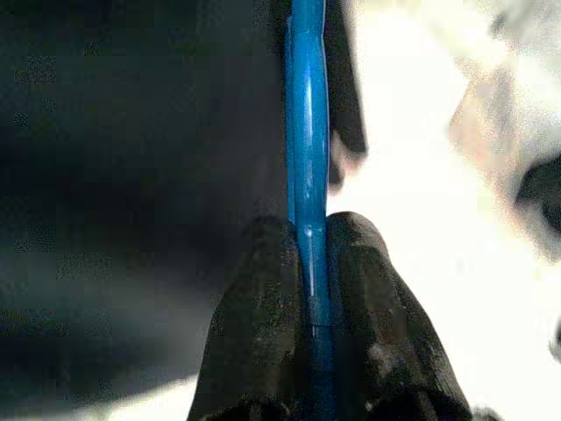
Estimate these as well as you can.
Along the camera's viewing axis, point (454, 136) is 71 cm out.
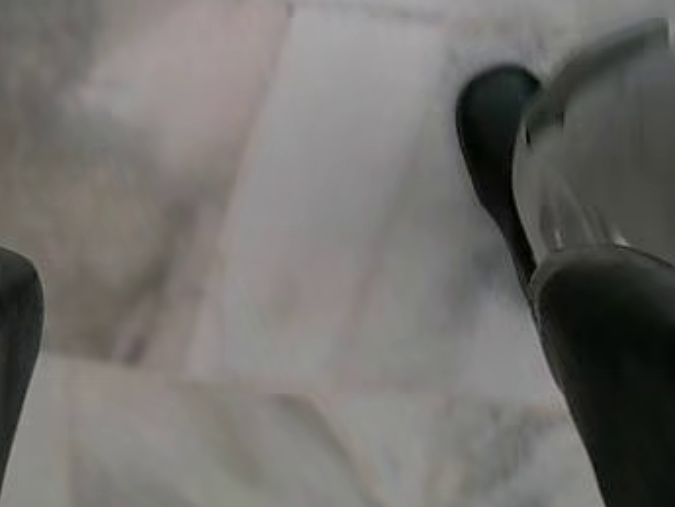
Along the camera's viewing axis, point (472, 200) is 60 cm out.
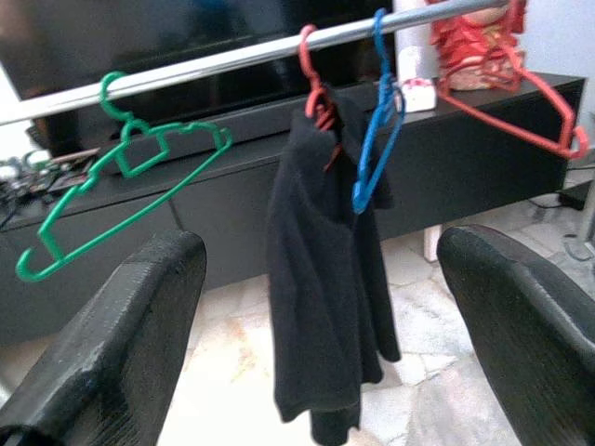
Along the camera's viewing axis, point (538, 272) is 7 cm out.
